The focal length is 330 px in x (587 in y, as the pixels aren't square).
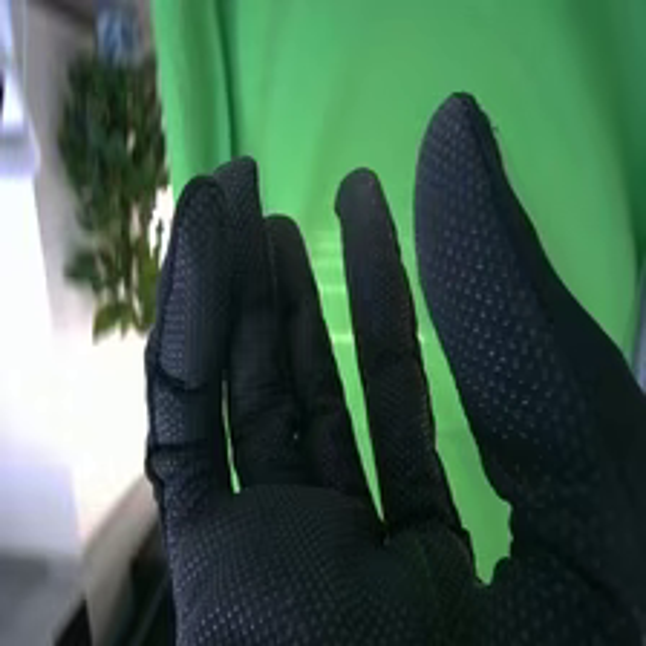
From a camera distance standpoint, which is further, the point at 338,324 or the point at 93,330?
the point at 93,330

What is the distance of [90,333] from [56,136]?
0.881 meters

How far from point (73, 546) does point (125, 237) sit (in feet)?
4.938

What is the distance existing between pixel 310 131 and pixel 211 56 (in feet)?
1.199

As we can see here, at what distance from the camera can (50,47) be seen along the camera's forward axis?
2306 mm

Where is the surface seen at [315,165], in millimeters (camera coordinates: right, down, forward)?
(-36, -306, 1143)

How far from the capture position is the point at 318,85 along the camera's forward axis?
3.636 feet

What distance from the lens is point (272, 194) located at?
3.825 feet

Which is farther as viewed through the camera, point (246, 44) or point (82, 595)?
point (82, 595)

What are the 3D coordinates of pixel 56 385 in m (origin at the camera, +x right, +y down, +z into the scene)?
(-2.087, 0.280, 2.497)

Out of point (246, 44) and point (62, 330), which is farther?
point (62, 330)

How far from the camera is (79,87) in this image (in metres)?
2.408

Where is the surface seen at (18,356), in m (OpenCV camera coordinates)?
(-2.345, 0.152, 2.466)

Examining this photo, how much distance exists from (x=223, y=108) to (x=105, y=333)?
7.094ft

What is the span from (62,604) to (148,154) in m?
2.170

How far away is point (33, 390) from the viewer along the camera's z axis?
8.211 ft

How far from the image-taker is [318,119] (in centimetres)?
112.2

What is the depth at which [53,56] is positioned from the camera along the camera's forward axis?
232.3cm

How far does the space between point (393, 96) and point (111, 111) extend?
7.733 feet

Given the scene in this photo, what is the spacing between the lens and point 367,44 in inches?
42.47

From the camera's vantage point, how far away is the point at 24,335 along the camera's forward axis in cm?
244.6
